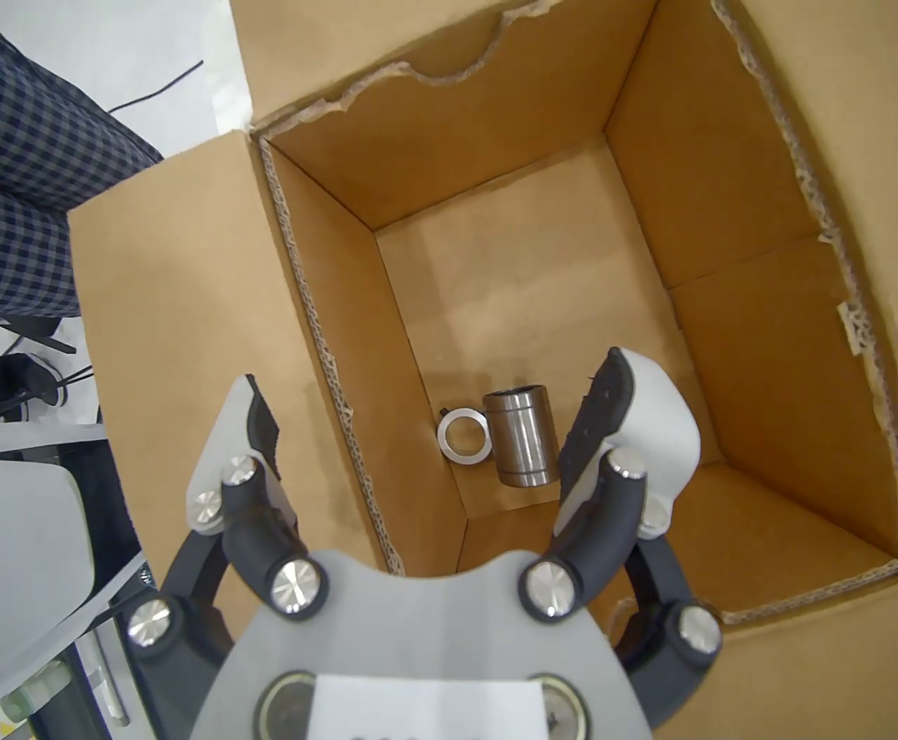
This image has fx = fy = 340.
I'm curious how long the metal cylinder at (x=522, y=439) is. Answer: 7.3 cm
